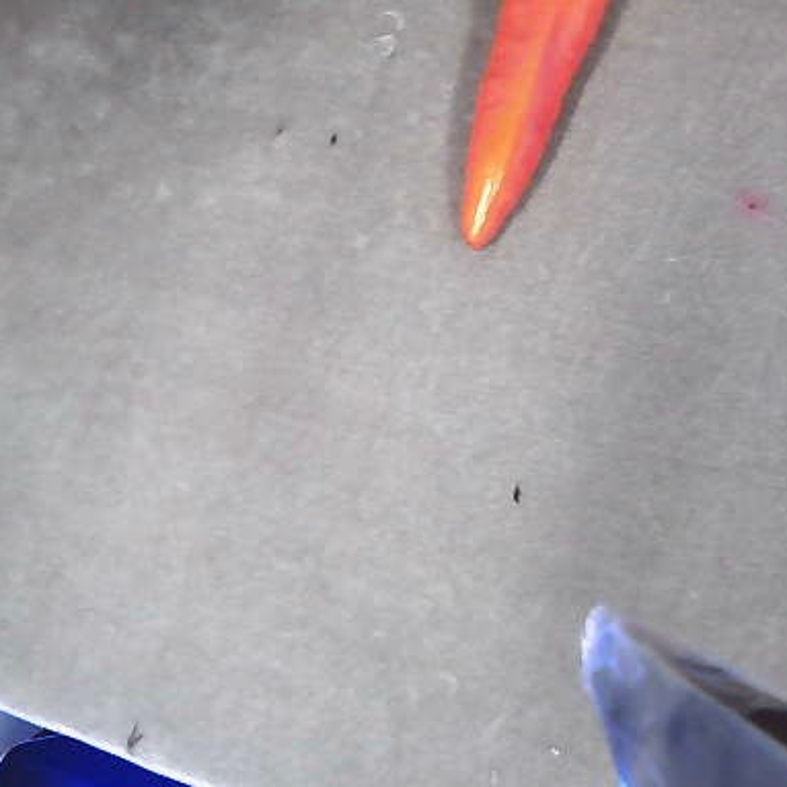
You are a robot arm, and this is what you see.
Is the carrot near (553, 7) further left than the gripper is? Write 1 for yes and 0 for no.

0

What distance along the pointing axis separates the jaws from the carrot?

25.7 cm

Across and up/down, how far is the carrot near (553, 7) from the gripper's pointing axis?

10.1 cm right, 10.2 cm up

